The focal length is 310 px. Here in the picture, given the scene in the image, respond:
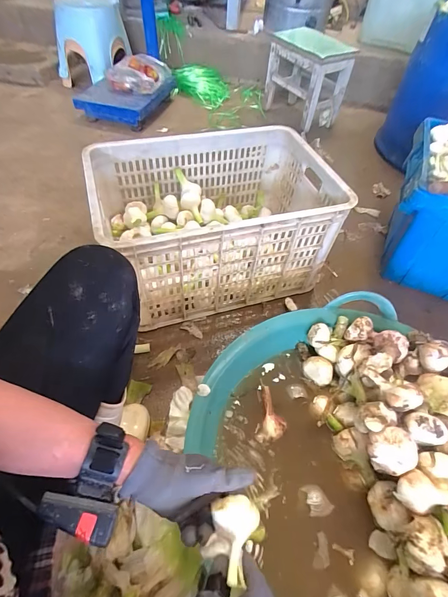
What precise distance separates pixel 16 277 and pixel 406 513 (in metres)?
0.97

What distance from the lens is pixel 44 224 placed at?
38.82 inches

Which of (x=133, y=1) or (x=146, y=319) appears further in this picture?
(x=133, y=1)

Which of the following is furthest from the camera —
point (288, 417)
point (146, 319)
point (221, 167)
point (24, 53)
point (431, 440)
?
point (24, 53)

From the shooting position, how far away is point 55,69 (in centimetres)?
150.4

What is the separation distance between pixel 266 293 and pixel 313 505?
0.48m

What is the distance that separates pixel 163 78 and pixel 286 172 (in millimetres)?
846

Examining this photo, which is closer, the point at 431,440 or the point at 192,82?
the point at 431,440

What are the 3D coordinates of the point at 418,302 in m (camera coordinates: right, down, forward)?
(0.541, 0.012, 0.877)

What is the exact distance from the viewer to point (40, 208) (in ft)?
3.39

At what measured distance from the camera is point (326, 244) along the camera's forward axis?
730mm

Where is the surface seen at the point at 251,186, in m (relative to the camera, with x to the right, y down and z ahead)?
(0.082, -0.337, 0.946)

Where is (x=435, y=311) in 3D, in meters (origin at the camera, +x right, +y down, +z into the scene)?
(0.577, 0.034, 0.857)

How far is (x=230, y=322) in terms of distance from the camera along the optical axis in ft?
2.60

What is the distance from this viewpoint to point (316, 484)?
49.5 centimetres

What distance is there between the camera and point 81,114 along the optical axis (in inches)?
53.27

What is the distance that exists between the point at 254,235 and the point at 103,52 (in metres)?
1.27

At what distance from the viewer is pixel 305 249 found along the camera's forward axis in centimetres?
72.0

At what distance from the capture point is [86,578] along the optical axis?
410 mm

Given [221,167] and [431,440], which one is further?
[221,167]

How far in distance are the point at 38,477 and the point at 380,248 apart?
1070 millimetres

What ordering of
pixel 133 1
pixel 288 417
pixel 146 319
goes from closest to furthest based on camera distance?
pixel 288 417 → pixel 146 319 → pixel 133 1
